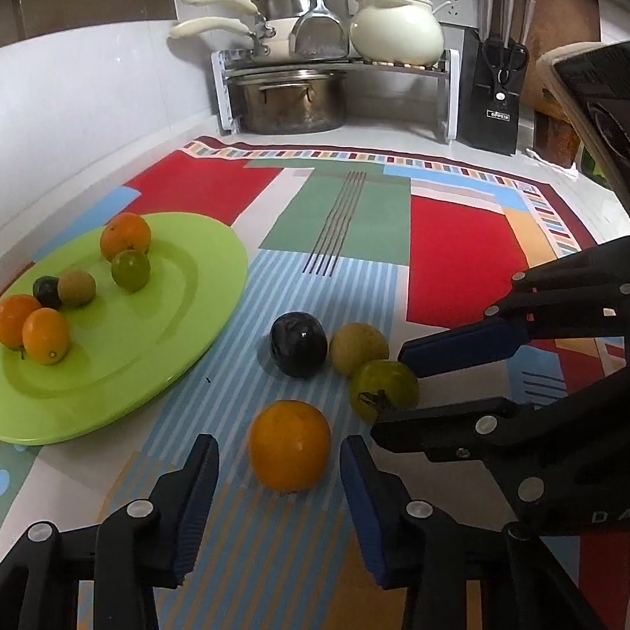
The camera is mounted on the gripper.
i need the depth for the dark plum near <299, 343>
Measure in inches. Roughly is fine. 6
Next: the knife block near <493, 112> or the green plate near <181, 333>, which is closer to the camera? green plate
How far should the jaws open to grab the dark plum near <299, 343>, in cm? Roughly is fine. 3
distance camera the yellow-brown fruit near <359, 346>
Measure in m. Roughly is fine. 0.15
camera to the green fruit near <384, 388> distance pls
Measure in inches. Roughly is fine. 5
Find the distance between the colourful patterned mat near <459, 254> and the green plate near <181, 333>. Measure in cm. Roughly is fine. 20
